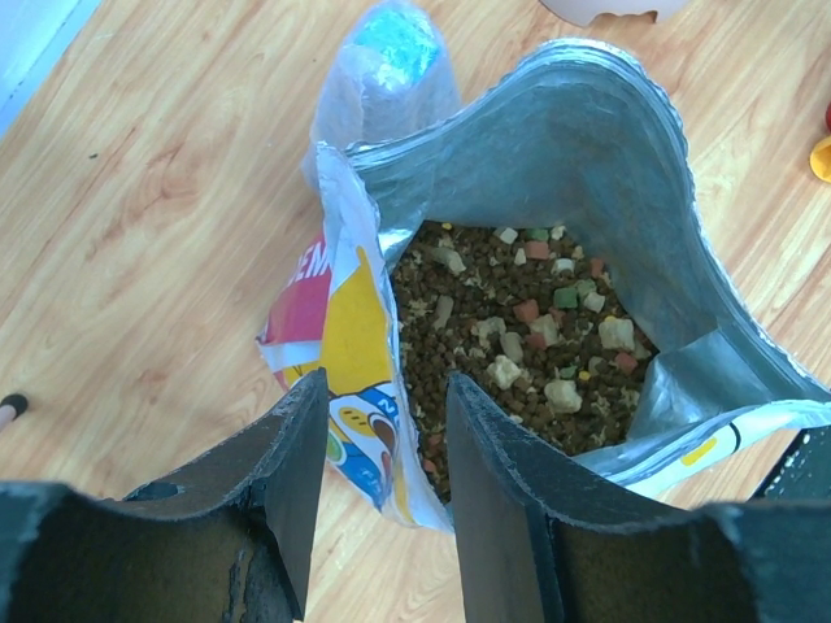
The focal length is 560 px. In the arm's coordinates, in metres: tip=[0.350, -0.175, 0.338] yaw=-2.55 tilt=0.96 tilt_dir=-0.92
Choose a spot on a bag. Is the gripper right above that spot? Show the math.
Bag: at (562, 152)
Going straight down, the gripper lands at: (394, 378)
Offset right in the image ~ 0.076 m
Offset up in the image ~ 0.110 m
Image right, in the arm's axes = (cos(yaw), sin(yaw)) = (cos(-2.55), sin(-2.55)) = (-0.830, -0.558)
Image up, in the arm's axes = (-sin(yaw), cos(yaw)) = (0.558, -0.830)
Move = offset right * image right + offset up * image up = 0.076 * (-0.830, -0.558) + 0.110 * (0.558, -0.830) = (-0.002, -0.134) m
Goal = tip + move = (0.350, -0.175) + (-0.002, -0.134) = (0.348, -0.309) m
Length of the move = sqrt((-0.002)**2 + (-0.134)**2) = 0.134 m
Lined up (within 0.02 m)? 0.134 >= 0.02, so no
